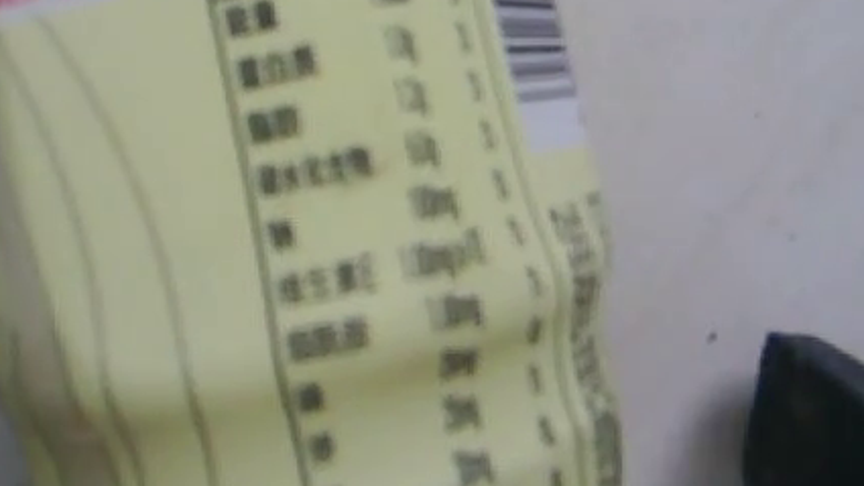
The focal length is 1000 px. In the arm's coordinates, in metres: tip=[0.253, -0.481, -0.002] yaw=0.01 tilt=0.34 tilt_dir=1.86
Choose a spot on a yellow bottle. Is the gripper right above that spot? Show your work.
Yellow bottle: at (261, 204)
Going straight down, the gripper lands at: (374, 402)
Gap right in the image ≈ -0.005 m
Gap up in the image ≈ 0.028 m
Image right, in the arm's axes = (cos(yaw), sin(yaw)) = (cos(0.01), sin(0.01)) = (1.000, 0.010)
Image up, in the arm's axes = (-sin(yaw), cos(yaw)) = (-0.010, 1.000)
Move = gap right × image right + gap up × image up = -0.005 × (1.000, 0.010) + 0.028 × (-0.010, 1.000) = (-0.005, 0.028) m
Target = tip + move = (0.253, -0.481) + (-0.005, 0.028) = (0.248, -0.453) m
Distance to move = √((-0.005)² + 0.028²) = 0.028 m
Lined up (within 0.02 m)? 0.028 ≥ 0.02, so no
